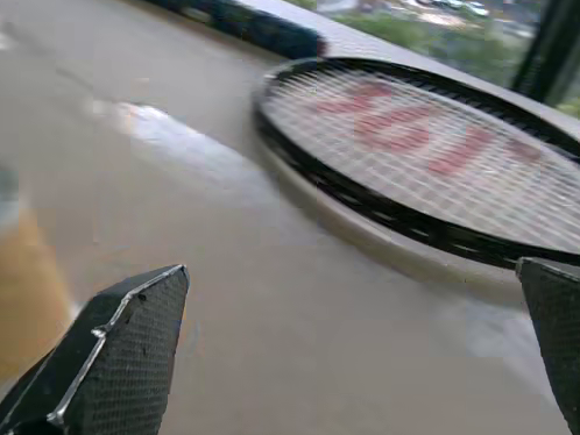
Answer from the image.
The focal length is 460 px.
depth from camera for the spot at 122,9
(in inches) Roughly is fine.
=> About 22 inches from the camera.
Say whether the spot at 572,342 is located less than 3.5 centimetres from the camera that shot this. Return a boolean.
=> False
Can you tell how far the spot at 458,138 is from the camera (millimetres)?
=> The camera is 370 millimetres from the spot at 458,138.
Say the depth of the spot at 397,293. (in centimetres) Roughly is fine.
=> The depth is 24 centimetres.
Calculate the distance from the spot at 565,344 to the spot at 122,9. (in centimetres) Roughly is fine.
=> Roughly 61 centimetres.
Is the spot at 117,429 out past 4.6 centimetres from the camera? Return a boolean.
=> True
